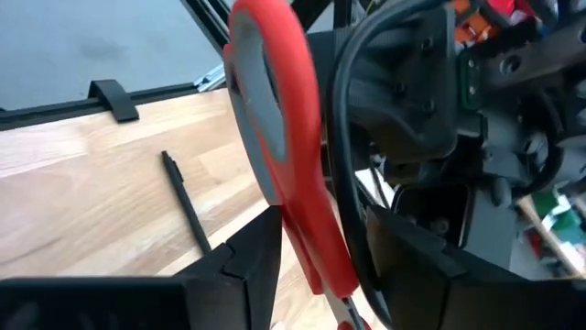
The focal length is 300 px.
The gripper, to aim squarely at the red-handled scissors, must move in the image up.
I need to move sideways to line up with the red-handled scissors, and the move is 0.4 inches left.
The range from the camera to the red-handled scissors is 3.6 inches.
